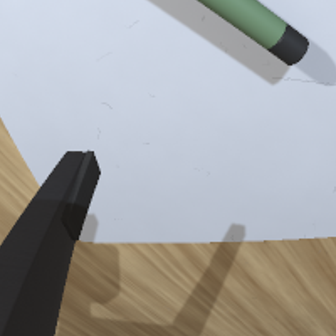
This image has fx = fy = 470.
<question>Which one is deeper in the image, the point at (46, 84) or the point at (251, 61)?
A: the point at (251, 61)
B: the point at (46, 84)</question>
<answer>B</answer>
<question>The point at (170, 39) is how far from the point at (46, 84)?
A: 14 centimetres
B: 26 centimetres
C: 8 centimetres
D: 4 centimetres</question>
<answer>C</answer>
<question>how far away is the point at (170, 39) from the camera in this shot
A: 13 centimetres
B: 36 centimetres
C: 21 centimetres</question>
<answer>C</answer>
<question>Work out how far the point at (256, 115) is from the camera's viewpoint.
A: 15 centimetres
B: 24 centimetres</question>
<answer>B</answer>
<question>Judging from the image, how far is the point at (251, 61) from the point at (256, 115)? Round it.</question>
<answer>3 centimetres</answer>
